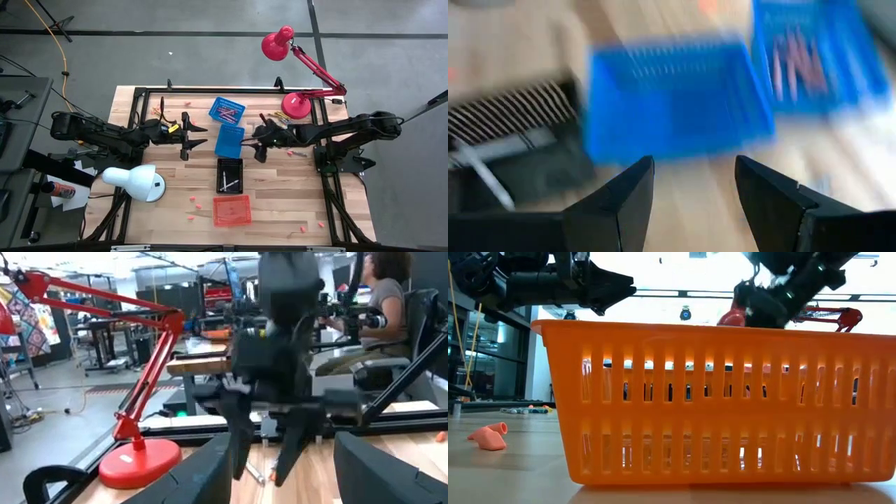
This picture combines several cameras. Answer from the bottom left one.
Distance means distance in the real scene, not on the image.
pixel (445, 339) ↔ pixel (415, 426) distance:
18 cm.
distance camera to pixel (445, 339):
55 cm.
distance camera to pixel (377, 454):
8 cm.
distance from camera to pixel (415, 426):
60 cm.
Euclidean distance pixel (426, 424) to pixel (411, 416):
4 cm.
